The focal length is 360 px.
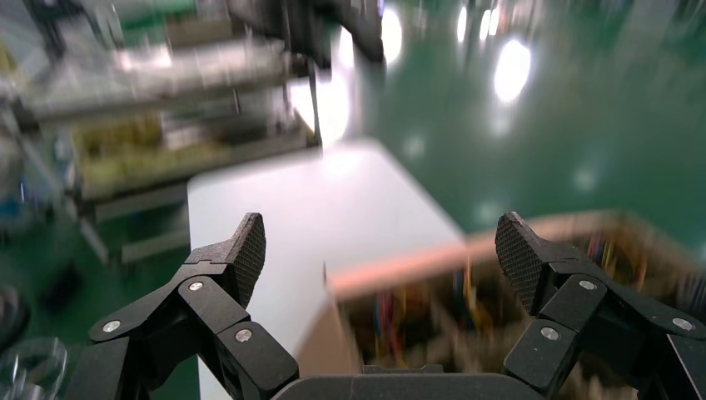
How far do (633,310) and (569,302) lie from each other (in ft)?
0.06

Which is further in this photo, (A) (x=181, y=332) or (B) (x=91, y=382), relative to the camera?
(A) (x=181, y=332)

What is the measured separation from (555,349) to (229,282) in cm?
9.0

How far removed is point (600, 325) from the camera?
0.310 feet

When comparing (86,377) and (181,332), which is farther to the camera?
(181,332)

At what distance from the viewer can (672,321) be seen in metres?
0.09

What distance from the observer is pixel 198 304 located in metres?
0.09

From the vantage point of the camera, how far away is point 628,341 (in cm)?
9.1

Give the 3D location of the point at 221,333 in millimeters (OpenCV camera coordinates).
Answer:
(-31, 30, 83)

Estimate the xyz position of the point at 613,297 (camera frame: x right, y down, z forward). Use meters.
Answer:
(0.070, 0.025, 0.097)

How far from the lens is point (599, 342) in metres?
0.10

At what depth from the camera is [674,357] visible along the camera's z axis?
7.9 centimetres

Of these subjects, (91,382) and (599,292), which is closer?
(91,382)

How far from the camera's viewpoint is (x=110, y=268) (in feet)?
5.18

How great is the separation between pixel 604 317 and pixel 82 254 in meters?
2.03

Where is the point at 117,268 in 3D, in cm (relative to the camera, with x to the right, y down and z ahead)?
(-104.1, 28.4, 157.7)

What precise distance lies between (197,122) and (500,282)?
1618 millimetres

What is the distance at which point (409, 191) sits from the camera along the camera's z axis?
0.72 m

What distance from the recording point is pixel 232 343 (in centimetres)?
8.0

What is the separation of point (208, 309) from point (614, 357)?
107 millimetres
